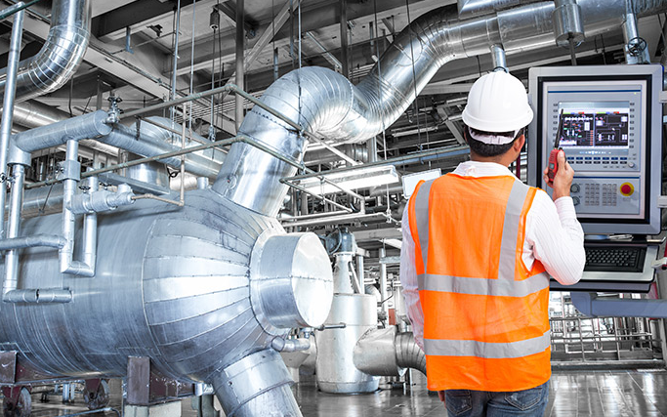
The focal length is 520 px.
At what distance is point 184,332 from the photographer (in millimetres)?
4109

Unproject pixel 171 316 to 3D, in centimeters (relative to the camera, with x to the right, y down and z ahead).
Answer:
(-127, 85, 408)

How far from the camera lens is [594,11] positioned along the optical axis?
4.97 meters

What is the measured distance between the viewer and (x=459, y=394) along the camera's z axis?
5.82 ft

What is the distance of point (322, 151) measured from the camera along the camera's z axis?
961cm

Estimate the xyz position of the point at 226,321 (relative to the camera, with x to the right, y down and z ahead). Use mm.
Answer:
(-865, 912, 4180)

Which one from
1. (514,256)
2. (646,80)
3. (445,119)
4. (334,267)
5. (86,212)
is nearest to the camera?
(514,256)

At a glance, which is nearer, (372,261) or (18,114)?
(18,114)

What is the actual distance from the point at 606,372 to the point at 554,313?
1821 centimetres

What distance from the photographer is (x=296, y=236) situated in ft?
14.8

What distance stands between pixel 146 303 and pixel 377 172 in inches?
129

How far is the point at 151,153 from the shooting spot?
16.7 ft

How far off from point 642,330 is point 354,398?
1046cm

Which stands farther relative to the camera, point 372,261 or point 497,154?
point 372,261

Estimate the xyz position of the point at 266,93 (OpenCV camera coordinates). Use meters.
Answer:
(-0.67, -1.14, 5.13)

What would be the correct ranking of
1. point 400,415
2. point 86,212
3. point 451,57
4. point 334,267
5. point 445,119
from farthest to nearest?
point 334,267
point 445,119
point 400,415
point 451,57
point 86,212

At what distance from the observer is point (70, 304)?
447cm

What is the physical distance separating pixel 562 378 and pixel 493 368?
36.5ft

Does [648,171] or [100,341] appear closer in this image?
[648,171]

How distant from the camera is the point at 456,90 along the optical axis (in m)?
8.46

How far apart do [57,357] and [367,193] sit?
1003 cm

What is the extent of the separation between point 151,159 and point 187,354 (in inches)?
65.9

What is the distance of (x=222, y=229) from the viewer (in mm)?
4330
